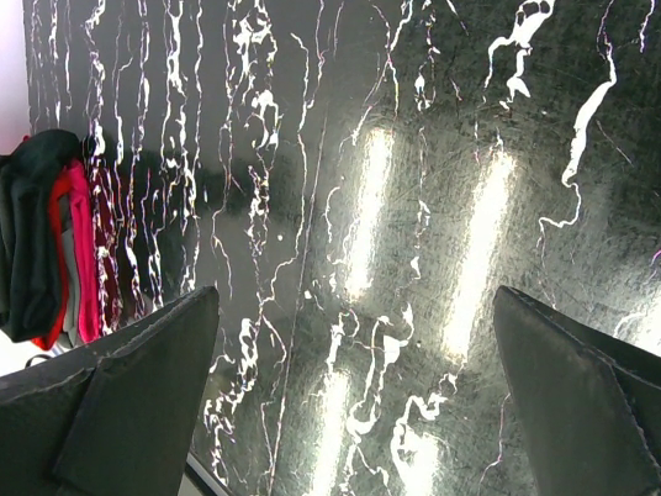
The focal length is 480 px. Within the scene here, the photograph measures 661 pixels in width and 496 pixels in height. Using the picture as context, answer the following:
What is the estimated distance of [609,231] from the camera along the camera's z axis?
0.211 meters

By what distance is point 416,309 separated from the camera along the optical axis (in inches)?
11.65

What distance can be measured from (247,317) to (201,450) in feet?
0.649

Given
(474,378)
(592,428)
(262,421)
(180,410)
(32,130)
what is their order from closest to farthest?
(592,428)
(180,410)
(474,378)
(262,421)
(32,130)

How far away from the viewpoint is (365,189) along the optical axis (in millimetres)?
307

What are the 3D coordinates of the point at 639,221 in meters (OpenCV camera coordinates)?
(0.135, -0.012, 0.202)

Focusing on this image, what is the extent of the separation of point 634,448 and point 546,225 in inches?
6.85

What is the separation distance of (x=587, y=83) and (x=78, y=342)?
67.6cm

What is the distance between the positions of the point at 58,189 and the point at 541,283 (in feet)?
1.827

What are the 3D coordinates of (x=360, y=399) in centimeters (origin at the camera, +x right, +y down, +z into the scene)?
(2.2, 10.7, 34.4)

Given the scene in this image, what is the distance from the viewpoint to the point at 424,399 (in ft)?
0.997

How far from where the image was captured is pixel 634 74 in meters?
0.193

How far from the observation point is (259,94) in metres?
0.361

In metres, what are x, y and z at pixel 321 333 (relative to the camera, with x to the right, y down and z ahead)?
(-0.006, 0.063, 0.360)

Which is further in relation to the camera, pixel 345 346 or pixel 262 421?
pixel 262 421

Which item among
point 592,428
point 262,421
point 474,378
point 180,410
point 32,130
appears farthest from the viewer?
point 32,130

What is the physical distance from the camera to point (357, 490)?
0.364 metres

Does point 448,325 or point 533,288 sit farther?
point 448,325

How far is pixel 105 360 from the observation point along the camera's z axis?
0.303ft

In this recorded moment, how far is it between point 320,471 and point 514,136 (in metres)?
0.299

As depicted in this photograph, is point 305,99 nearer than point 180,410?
No

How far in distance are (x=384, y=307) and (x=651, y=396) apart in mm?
246

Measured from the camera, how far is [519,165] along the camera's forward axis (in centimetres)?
23.5
